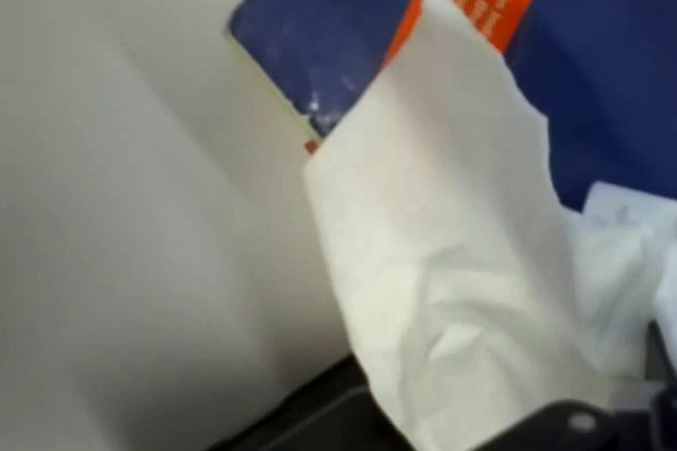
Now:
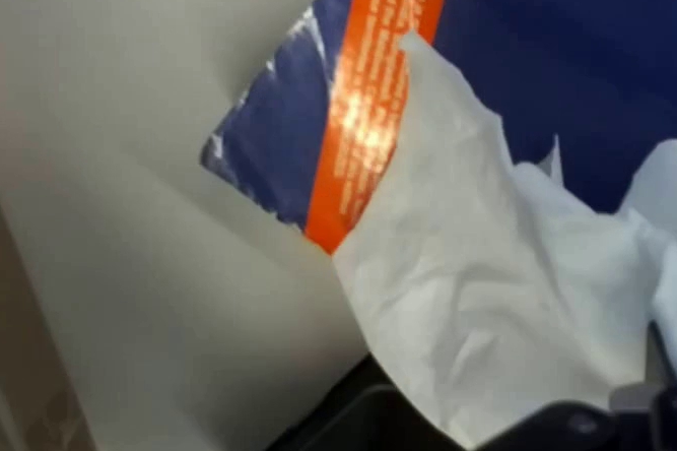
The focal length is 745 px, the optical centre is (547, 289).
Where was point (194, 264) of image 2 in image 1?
[152, 199]
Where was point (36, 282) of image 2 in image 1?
out of view
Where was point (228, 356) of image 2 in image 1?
[167, 329]
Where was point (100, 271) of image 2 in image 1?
[21, 188]
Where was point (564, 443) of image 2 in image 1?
on the gripper
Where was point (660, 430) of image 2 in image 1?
on the gripper
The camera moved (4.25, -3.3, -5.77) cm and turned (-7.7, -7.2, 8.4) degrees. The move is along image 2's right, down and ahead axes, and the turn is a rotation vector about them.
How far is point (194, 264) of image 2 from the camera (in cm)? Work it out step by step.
Same point in image 1: (152, 199)
Lens distortion: small
Without the rotation = (152, 199) rotated by (7.7, 7.2, -8.4) degrees = (243, 154)
Parallax in y = 154 − 264 = -110 px
Pixels from centre = 154 − 289 = -135 px
Depth = (focal length × move down − pixels from centre × move ahead) / parallax = (745 × (-3.3) − (-135) × (-5.77)) / (-110) = (-2458.5 − 778.95) / (-110) = -3237.45 / (-110) = 29.4 cm
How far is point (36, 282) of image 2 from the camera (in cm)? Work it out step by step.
Same point in image 1: out of view, so can't triangulate
Depth by eye ≈ 29.7 cm
